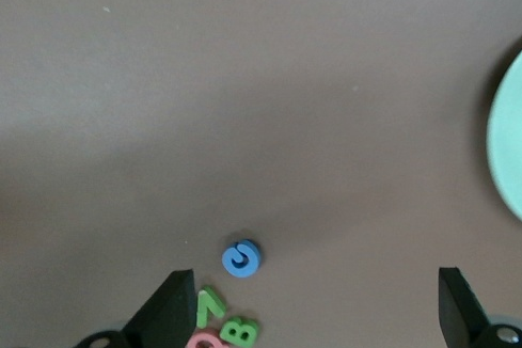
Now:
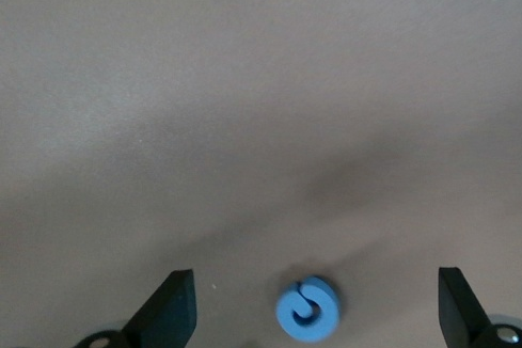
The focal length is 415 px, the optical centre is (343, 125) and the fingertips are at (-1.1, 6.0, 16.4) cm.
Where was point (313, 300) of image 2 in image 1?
[244, 253]
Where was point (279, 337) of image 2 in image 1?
[224, 274]
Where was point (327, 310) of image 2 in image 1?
[252, 259]
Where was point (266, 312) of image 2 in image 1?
[216, 258]
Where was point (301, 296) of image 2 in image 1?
[237, 250]
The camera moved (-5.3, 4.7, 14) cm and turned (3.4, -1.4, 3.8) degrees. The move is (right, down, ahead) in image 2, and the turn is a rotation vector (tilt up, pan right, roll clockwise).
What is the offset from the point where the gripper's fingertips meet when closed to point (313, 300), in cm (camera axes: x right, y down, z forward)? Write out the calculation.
Match in image 1: (244, 253)
Lens distortion: small
With the camera's turn undone = (244, 253) rotated by (-3.4, 1.4, -3.8) degrees = (262, 286)
Parallax in x = 262 - 313 = -51 px
Pixels from centre = 262 - 343 = -81 px
Depth = (focal length * move right - pixels from centre * move ahead) / parallax = (415 * (-5.3) - (-81) * 14) / (-51) = (-2199.5 - (-1134)) / (-51) = -1065.5 / (-51) = 20.9 cm
Right of the camera = (x - centre x) * depth / focal length = (313 - 343) * 20.9 / 415 = -1.5 cm
Down from the camera = (y - centre y) * depth / focal length = (300 - 125) * 20.9 / 415 = 8.8 cm
From the fingertips = (right, down, depth) - fingertips = (-1.5, 8.8, 20.9) - (-1.1, 6.0, 16.4) = (-0.4, 2.8, 4.5) cm
Would the fingertips close on that exact spot? no
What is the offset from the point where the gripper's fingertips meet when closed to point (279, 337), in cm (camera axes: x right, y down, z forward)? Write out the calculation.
Match in image 1: (224, 274)
Lens distortion: small
With the camera's turn undone = (224, 274) rotated by (-3.4, 1.4, -3.8) degrees = (243, 309)
Parallax in x = 243 - 279 = -36 px
Pixels from centre = 243 - 343 = -100 px
Depth = (focal length * move right - pixels from centre * move ahead) / parallax = (415 * (-5.3) - (-100) * 14) / (-36) = (-2199.5 - (-1400)) / (-36) = -799.5 / (-36) = 22.2 cm
Right of the camera: about -3.5 cm
Down from the camera: about 11.5 cm
From the fingertips = (right, down, depth) - fingertips = (-3.5, 11.5, 22.2) - (-1.1, 6.0, 16.4) = (-2.4, 5.5, 5.8) cm
Would the fingertips close on that exact spot? no
